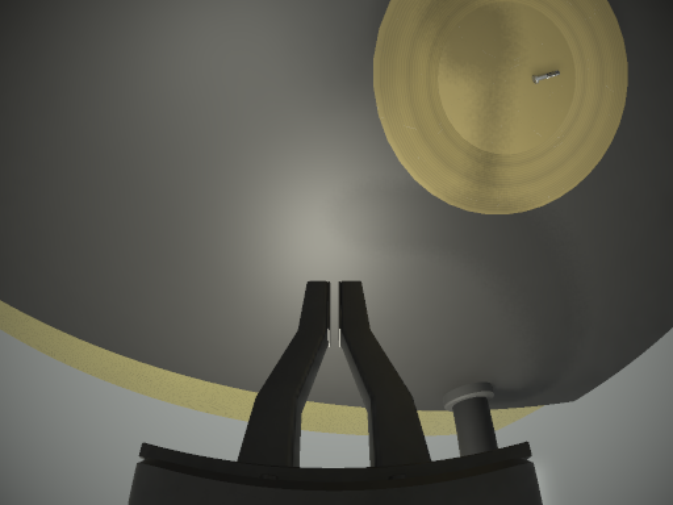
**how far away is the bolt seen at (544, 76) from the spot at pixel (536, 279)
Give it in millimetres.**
202 mm

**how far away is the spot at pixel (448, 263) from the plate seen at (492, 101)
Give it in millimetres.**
138 mm

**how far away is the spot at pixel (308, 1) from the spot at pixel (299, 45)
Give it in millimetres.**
25 mm

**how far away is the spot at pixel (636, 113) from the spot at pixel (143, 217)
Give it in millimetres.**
405 mm

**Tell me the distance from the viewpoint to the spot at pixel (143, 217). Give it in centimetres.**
21.3 cm

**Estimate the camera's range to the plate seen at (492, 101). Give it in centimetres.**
15.2 cm

